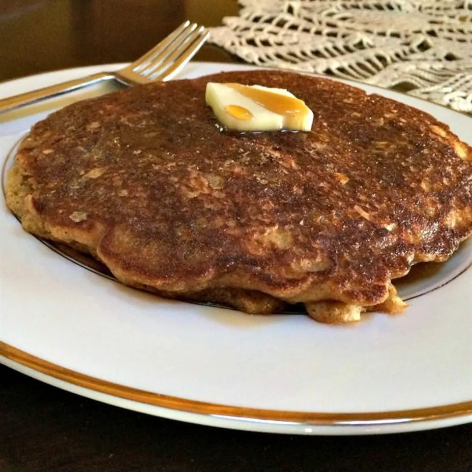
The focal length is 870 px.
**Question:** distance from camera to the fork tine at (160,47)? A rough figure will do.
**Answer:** 37 cm.

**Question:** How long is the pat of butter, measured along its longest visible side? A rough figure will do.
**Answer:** 3 cm.

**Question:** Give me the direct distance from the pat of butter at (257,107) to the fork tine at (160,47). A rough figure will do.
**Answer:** 11 cm.

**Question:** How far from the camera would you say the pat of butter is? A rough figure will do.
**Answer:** 27 cm.

